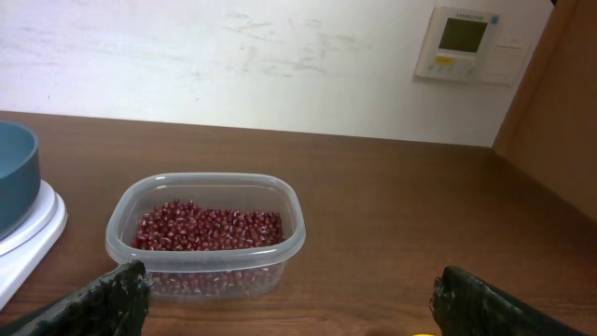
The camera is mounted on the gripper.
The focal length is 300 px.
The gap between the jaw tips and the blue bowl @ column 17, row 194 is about 0.27 m.
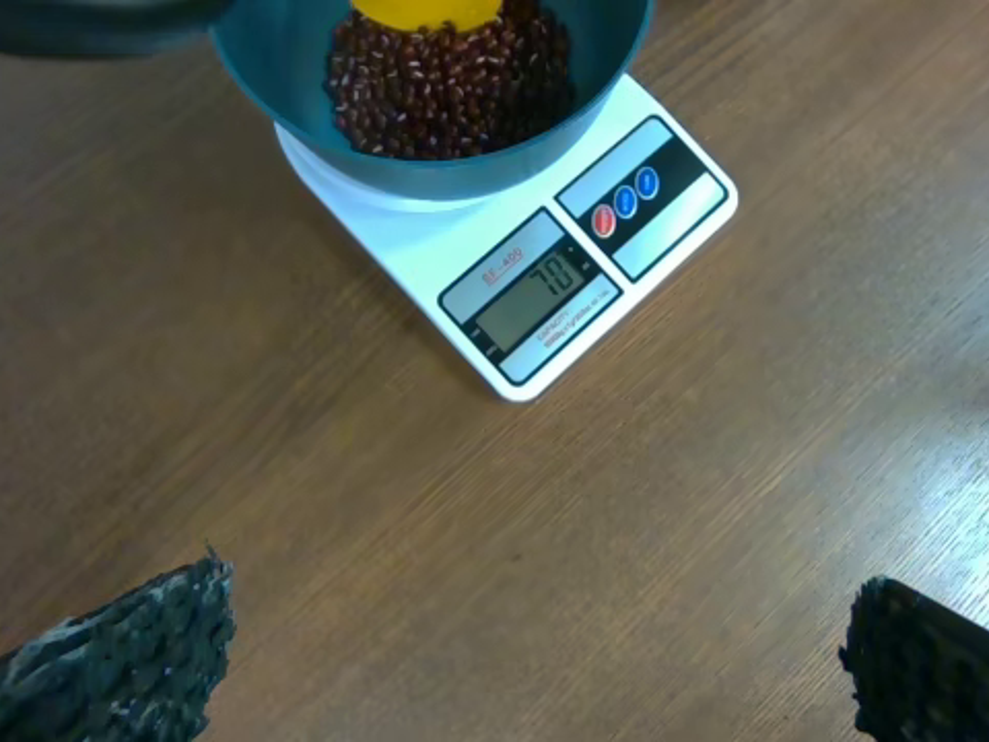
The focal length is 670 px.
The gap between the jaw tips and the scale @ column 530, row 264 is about 0.23 m.
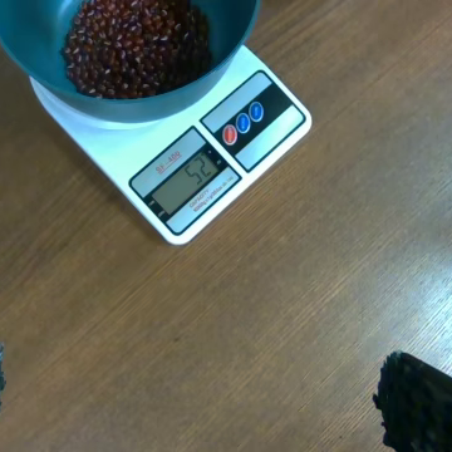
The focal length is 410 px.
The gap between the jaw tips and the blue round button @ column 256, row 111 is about 0.26 m.
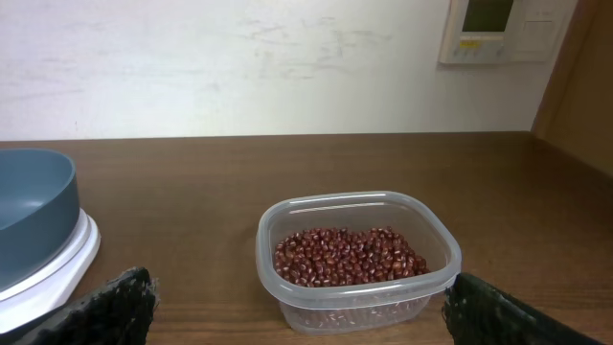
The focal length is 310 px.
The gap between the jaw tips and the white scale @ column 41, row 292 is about 0.29 m.
